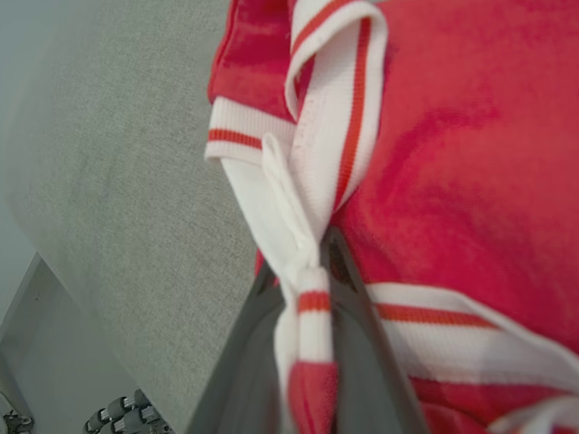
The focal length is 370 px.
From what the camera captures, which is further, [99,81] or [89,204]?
[99,81]

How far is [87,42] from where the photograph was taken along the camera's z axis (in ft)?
1.080

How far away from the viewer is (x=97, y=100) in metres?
0.282

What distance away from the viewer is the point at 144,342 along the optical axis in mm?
197

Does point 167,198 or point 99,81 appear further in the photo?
point 99,81

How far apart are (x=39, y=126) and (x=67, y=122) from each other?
0.202 ft

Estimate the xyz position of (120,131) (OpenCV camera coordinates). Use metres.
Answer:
(-0.114, -0.058, 0.250)

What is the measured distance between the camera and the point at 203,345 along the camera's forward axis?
17.0 centimetres

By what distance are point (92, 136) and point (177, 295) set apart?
15.8 cm

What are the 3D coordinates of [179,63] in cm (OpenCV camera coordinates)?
(-6.8, -9.6, 23.0)

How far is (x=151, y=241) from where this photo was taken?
0.676ft

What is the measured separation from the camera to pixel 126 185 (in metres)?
0.232

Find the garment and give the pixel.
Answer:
[529, 163]

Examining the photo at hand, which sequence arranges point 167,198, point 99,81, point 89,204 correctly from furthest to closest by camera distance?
point 99,81 → point 89,204 → point 167,198

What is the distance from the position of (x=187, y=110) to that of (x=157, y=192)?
50 mm

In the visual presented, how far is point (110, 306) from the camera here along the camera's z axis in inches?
8.75

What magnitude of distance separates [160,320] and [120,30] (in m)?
0.237

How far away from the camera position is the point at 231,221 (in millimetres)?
172
